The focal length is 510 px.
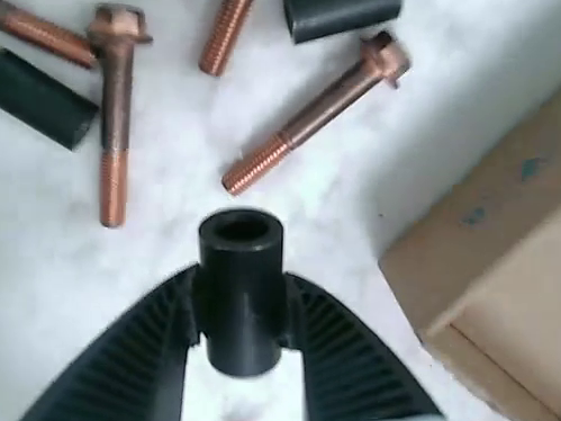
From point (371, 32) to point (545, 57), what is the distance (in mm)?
61

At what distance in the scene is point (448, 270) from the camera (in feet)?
0.55

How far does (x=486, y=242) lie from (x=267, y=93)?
8.7 centimetres

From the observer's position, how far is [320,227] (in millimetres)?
197

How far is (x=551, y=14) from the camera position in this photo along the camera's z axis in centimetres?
17.4

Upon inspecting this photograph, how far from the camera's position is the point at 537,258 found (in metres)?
0.20

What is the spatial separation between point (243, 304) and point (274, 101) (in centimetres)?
8.5

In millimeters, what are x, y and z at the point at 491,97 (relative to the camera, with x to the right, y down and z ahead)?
(74, -40, 183)

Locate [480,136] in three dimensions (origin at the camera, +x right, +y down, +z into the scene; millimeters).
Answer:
(72, -27, 188)

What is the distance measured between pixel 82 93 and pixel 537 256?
0.592 ft

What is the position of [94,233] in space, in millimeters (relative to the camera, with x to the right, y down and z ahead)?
(-71, 9, 192)

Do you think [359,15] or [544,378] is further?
[544,378]

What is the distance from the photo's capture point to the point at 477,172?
19.1 cm

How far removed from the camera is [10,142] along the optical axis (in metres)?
0.18

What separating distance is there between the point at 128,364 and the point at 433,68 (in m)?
0.14

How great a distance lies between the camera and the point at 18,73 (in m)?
0.16

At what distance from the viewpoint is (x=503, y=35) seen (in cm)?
17.6

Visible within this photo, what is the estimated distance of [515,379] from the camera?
0.22 m
